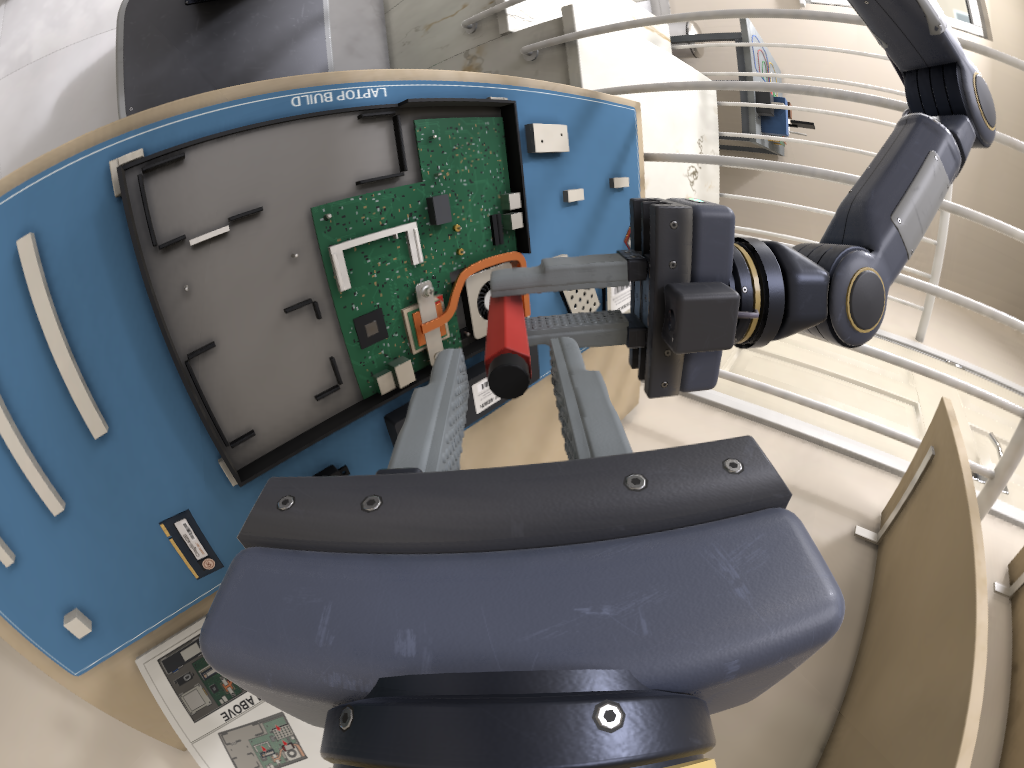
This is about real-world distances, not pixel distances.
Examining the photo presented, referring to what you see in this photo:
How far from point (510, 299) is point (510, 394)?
0.238 ft

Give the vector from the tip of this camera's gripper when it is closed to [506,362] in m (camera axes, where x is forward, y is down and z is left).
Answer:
(-0.016, 0.000, 0.000)

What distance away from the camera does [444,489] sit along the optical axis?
7.4cm

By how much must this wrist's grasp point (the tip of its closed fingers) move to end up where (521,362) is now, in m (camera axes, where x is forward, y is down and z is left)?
(-0.012, 0.000, -0.005)

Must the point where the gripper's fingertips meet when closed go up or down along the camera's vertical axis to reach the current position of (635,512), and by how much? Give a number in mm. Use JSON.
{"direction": "down", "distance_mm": 30}

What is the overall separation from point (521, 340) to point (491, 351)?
0.048 feet

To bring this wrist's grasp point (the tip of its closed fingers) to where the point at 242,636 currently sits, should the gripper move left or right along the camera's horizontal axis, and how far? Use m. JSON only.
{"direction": "left", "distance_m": 0.042}

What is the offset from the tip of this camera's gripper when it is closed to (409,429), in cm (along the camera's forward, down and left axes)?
(-5.0, 2.1, 2.8)

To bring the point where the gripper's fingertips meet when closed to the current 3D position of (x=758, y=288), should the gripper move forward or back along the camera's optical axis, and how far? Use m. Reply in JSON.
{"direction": "forward", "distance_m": 0.021}

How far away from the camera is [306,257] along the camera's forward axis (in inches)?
9.84

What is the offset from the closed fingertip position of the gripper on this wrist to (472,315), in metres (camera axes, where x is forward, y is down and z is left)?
(0.207, -0.056, 0.036)

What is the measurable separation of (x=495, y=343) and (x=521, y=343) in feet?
0.035

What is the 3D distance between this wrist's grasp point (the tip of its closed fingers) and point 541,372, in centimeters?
34.0

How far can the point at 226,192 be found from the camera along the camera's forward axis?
0.191m

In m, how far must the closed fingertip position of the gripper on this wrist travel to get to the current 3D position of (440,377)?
0.035

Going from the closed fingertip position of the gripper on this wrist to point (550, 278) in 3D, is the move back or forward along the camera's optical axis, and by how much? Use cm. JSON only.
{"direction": "forward", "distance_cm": 3.8}

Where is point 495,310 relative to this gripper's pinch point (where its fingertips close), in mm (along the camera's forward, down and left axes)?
(34, -29, 7)

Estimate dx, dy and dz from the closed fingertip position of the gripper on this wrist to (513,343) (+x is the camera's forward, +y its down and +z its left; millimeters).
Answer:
(-4, -8, -2)

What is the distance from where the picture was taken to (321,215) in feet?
0.794

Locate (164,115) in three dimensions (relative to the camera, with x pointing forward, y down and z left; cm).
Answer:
(14.4, -17.3, 22.4)
